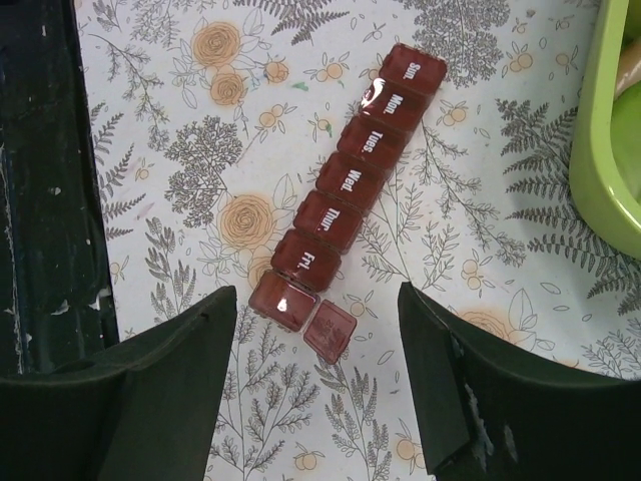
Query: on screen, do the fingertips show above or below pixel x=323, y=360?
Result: above
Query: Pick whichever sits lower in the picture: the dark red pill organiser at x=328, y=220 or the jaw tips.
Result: the jaw tips
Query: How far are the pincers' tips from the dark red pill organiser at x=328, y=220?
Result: 10.1 centimetres
